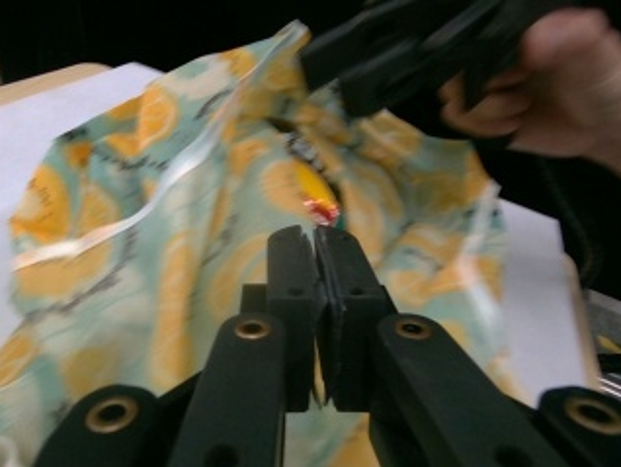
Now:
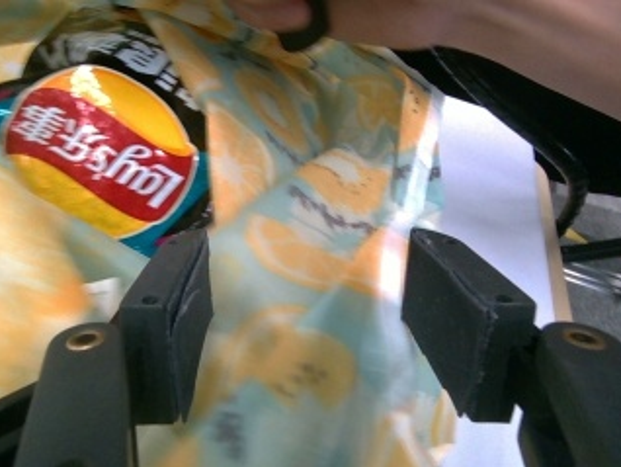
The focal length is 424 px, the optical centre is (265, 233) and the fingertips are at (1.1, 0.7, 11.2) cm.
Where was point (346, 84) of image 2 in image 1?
[423, 181]
